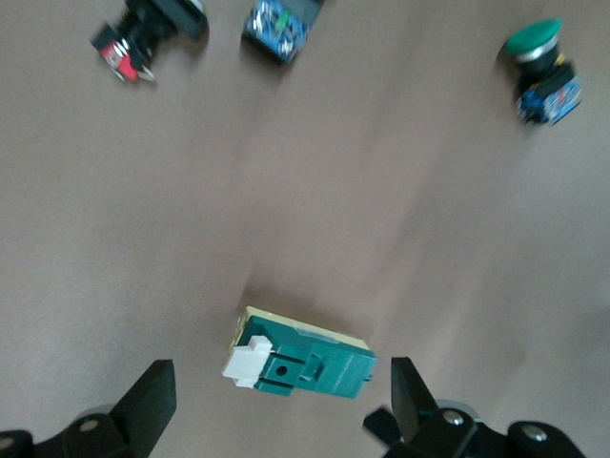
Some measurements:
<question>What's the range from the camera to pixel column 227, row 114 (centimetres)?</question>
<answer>25.4</answer>
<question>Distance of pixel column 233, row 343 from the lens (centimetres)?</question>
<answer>29.8</answer>
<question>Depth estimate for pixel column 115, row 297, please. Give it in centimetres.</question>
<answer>26.6</answer>
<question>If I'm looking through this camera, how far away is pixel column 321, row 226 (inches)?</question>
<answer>11.8</answer>
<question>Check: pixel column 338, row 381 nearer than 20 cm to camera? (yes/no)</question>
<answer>no</answer>
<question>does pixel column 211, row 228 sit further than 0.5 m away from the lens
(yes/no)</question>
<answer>no</answer>
